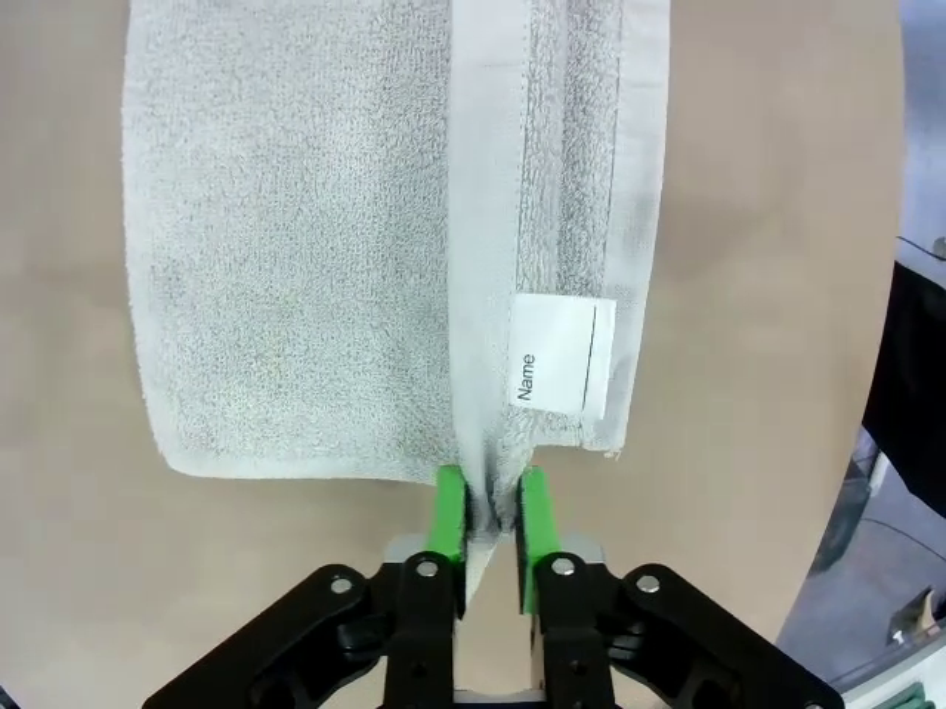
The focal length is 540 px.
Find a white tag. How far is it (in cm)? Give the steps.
Location: (559, 333)
Edges: (555, 411), (565, 296)
Size in pixels = sqrt((565 - 555)^2 + (411 - 296)^2) = 115 px
Physical size: about 3.6 cm
Depth = focal length * physical size / size in pixels = 540 * 3.6 / 115 = 16.9 cm
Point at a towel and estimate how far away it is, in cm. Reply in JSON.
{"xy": [356, 170], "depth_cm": 15.3}
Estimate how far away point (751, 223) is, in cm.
17.4
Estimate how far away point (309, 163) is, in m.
0.150
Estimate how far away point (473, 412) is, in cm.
14.7
